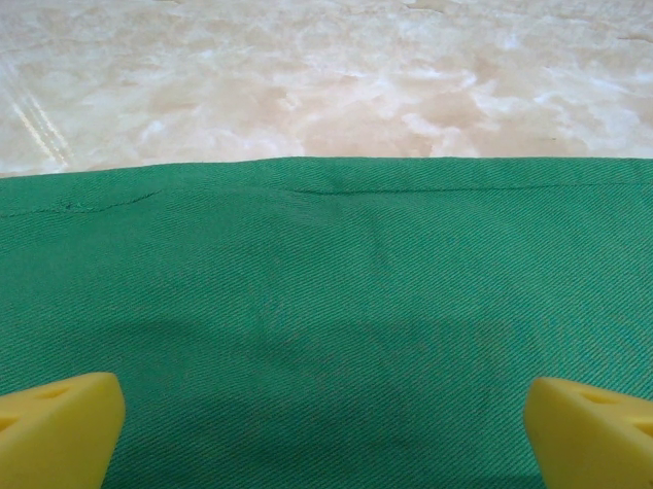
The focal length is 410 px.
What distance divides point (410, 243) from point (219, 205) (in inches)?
3.51

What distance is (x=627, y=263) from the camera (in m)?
0.17

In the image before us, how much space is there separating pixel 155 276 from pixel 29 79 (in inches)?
8.00

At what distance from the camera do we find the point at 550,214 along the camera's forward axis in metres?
0.19

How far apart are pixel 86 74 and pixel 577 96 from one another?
1.054 feet

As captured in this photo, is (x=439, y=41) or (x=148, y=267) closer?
(x=148, y=267)

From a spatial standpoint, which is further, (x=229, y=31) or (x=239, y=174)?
(x=229, y=31)

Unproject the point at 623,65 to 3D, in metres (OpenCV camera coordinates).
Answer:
(0.203, -0.123, 0.278)

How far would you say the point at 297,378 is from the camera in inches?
5.62

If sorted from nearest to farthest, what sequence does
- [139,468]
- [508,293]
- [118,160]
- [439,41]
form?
1. [139,468]
2. [508,293]
3. [118,160]
4. [439,41]

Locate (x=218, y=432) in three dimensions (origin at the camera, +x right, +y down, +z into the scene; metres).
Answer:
(-0.036, 0.062, 0.132)

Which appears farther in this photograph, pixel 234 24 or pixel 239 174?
pixel 234 24

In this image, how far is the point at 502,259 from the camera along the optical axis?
177 mm

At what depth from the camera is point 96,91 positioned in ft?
0.85

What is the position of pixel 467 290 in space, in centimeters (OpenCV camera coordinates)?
(5.8, 1.9, 16.7)

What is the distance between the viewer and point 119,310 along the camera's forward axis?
15.7 centimetres

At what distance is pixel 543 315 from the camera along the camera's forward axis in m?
0.16

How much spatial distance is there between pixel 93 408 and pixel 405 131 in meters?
0.20

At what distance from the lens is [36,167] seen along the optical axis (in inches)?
8.47

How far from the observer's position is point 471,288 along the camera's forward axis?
0.550ft

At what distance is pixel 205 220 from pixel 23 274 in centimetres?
7.8

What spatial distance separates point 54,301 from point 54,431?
10.6 centimetres

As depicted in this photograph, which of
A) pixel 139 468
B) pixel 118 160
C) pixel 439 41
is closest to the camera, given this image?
pixel 139 468
